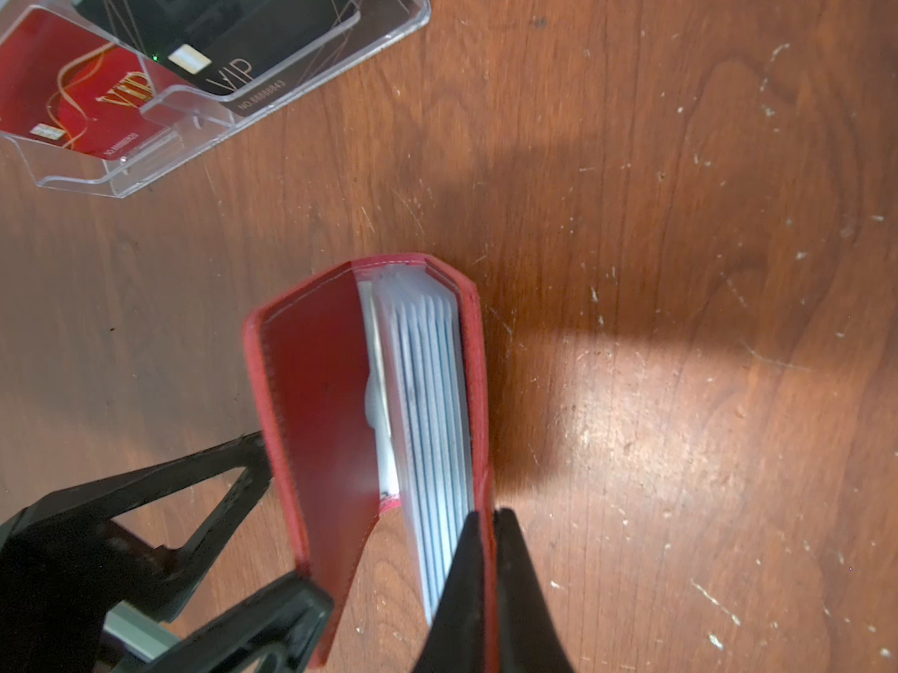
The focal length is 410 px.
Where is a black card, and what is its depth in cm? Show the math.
Position in the image: (220, 10)
Endpoints: (89, 20), (346, 20)
Size in pixels = 346 - 89 = 257 px
True size: about 7.7 cm
Distance from the camera = focal length * true size / size in pixels = 410 * 7.7 / 257 = 12.3 cm
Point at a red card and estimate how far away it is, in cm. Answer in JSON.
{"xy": [59, 88], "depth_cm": 15.7}
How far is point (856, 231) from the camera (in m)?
0.106
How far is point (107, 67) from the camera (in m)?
0.151
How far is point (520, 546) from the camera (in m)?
0.079
